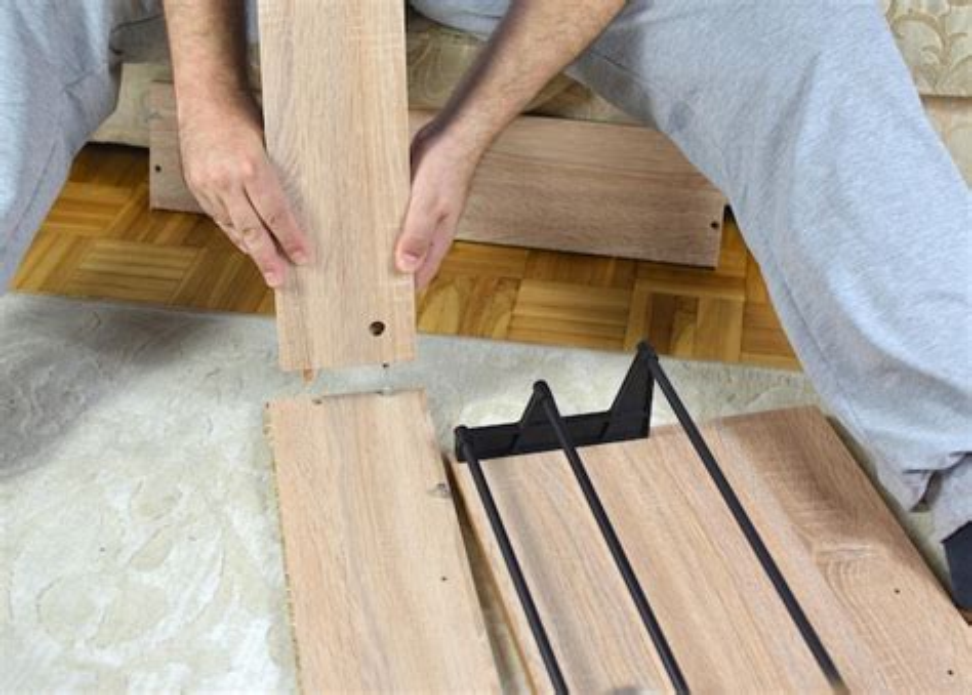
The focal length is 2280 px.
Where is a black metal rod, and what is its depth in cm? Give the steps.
Location: (749, 527)
Edges: (655, 355), (843, 687)
Apparent span = sqrt((843 - 655)**2 + (687 - 355)**2) = 382 px
Physical span ~ 28.8 cm
Distance = focal length * physical span / apparent span = 2280 * 28.8 / 382 = 171.9 cm
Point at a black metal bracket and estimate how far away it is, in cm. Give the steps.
Location: (577, 425)
Edges: (456, 456), (653, 392)
Apparent span = sqrt((653 - 456)**2 + (456 - 392)**2) = 207 px
Physical span ~ 17.8 cm
Distance = focal length * physical span / apparent span = 2280 * 17.8 / 207 = 196.1 cm
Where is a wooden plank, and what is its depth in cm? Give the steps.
Location: (546, 189)
Edges: (152, 148), (722, 206)
Apparent span = sqrt((722 - 152)**2 + (206 - 148)**2) = 573 px
Physical span ~ 57.8 cm
Distance = focal length * physical span / apparent span = 2280 * 57.8 / 573 = 230.0 cm
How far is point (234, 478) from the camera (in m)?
1.969
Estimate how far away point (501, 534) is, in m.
1.825
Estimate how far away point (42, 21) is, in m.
1.911
